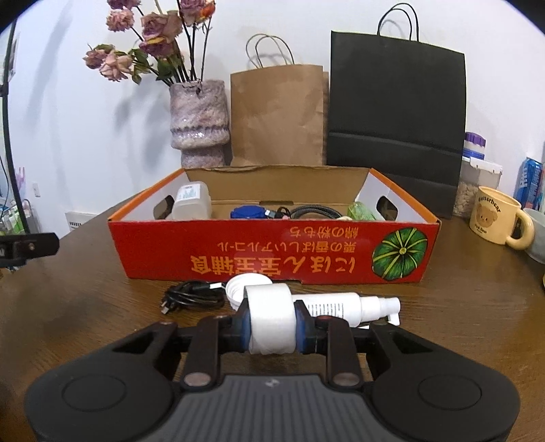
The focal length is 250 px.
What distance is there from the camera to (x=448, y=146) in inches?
13.47

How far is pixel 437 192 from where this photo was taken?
1.267 ft

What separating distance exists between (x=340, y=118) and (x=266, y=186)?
17.8 cm

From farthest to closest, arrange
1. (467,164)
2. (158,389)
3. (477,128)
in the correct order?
(477,128) → (467,164) → (158,389)

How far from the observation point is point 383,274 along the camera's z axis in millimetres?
233

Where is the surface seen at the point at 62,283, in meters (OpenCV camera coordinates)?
(-0.267, 0.048, 0.234)

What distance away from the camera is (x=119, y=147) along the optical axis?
2.225 feet

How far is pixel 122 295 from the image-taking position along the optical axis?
22.4cm

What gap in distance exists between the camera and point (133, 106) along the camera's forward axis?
59.5 cm

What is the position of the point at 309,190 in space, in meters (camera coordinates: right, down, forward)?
(0.061, -0.094, 0.424)

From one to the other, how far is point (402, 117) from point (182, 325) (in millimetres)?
443

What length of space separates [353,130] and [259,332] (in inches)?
15.55

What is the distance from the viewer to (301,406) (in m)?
0.047

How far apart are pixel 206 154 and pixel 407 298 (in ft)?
1.537

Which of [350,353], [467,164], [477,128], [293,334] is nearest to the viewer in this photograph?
[350,353]

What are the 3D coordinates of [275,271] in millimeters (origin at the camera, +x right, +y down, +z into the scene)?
(1, 24, 234)

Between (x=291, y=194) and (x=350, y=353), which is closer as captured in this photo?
(x=350, y=353)

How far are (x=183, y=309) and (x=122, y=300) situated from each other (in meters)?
0.070

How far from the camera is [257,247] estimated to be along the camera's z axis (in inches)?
8.67

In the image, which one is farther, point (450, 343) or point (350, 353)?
point (450, 343)

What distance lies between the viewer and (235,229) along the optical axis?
212mm

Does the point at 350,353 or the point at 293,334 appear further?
the point at 293,334

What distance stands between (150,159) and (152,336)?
73.6 centimetres
